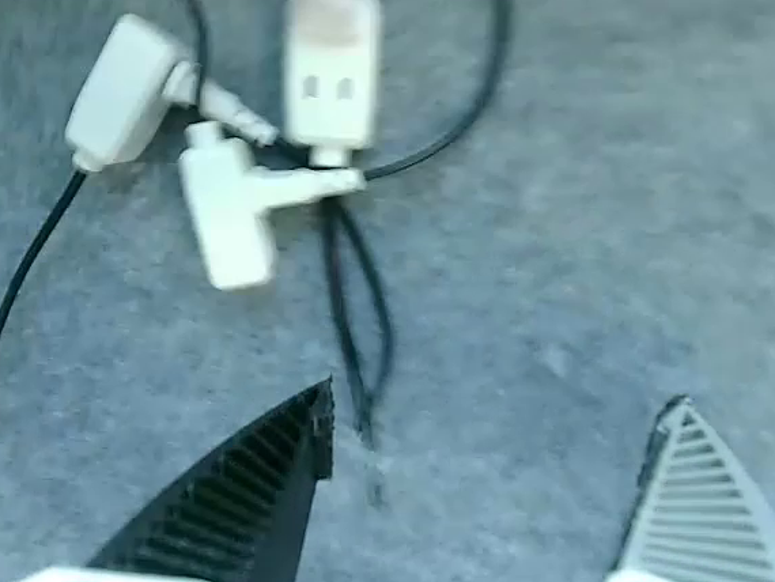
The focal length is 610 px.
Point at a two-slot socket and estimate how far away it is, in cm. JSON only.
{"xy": [332, 65], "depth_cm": 21.1}
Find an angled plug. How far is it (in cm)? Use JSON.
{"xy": [230, 222], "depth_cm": 21.3}
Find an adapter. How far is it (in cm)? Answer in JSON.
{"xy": [123, 86], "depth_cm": 21.4}
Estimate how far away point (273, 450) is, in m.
0.11
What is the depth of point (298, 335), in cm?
25.4
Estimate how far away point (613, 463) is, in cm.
24.9
